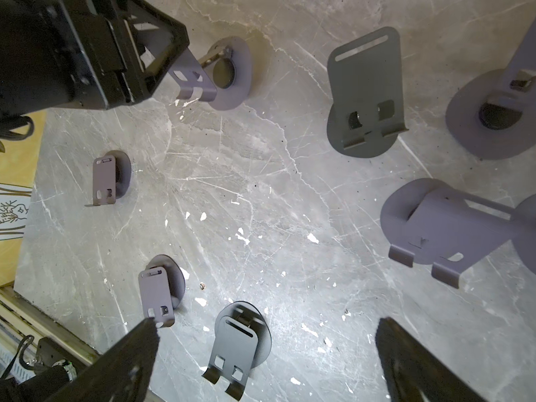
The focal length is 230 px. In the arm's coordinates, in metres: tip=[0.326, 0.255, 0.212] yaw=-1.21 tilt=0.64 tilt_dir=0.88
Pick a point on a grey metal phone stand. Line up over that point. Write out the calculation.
Grey metal phone stand: pixel (241, 349)
Spot straight below the gripper: (320, 259)
Gap right in the picture ≈ -0.101 m
Gap up in the picture ≈ -0.114 m
Picture right, in the arm's axes = (cos(yaw), sin(yaw)) = (cos(-1.21), sin(-1.21)) = (0.353, -0.936)
Picture up, in the arm's axes = (-sin(yaw), cos(yaw)) = (0.936, 0.353)
Move = gap right × picture right + gap up × picture up = -0.101 × (0.353, -0.936) + (-0.114) × (0.936, 0.353) = (-0.142, 0.054) m
Target = tip + move = (0.326, 0.255) + (-0.142, 0.054) = (0.184, 0.309) m
Length of the move = √((-0.142)² + 0.054²) = 0.152 m
Lined up before the move (within 0.02 m)? 0.152 ≥ 0.02, so no
